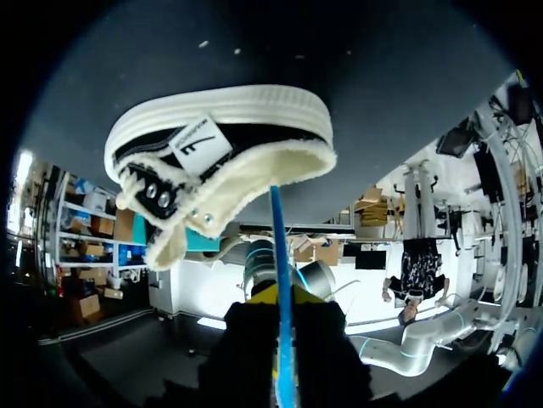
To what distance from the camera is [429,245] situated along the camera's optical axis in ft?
3.893

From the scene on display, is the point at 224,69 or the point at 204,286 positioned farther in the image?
the point at 204,286

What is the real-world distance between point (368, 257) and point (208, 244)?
3091 mm

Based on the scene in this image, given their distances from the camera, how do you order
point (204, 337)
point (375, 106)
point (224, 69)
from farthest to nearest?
point (204, 337), point (375, 106), point (224, 69)

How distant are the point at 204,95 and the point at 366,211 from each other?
3.002 m

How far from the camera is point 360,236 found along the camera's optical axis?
318.0cm

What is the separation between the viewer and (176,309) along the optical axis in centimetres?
342.2

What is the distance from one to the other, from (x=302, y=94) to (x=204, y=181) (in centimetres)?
9.0

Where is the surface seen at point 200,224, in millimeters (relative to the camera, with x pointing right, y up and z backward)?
(-87, -8, -175)

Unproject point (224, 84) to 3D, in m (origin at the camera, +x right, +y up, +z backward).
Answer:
(-0.043, 0.097, -0.098)

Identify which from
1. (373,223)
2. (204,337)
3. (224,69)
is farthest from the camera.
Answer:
(204,337)

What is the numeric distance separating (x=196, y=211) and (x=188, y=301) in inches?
173.05

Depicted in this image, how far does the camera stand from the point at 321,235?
151.5 centimetres

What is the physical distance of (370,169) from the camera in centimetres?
22.3

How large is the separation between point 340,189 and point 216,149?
25.8 centimetres

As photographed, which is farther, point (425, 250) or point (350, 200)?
point (425, 250)

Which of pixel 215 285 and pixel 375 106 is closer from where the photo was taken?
pixel 375 106

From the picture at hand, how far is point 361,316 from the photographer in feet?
10.651

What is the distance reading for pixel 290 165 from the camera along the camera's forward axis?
0.160 meters

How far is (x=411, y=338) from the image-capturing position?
345mm

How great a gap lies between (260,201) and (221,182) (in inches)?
13.00

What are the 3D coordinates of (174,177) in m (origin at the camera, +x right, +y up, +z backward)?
(-0.075, 0.028, -0.104)

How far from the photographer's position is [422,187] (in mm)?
1342
